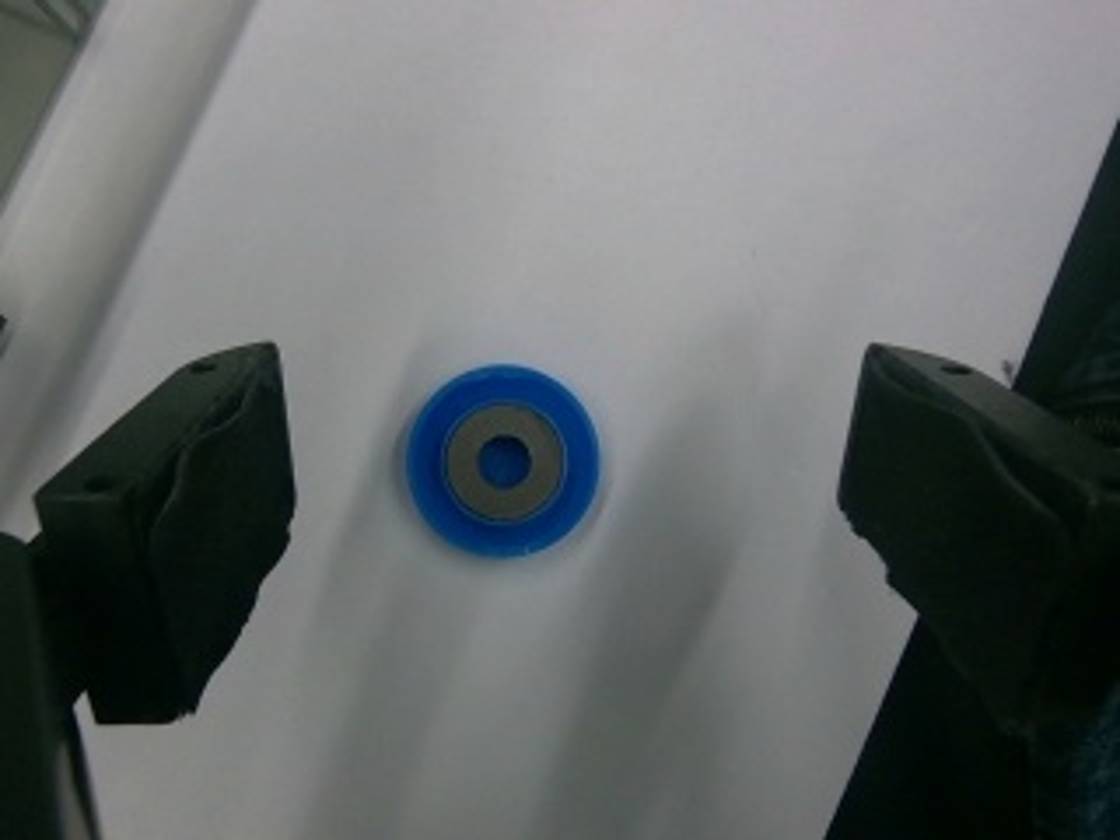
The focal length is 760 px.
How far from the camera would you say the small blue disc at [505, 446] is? The small blue disc at [505, 446] sits 0.119 meters from the camera.
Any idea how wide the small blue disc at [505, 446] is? The true width of the small blue disc at [505, 446] is 0.029 meters.
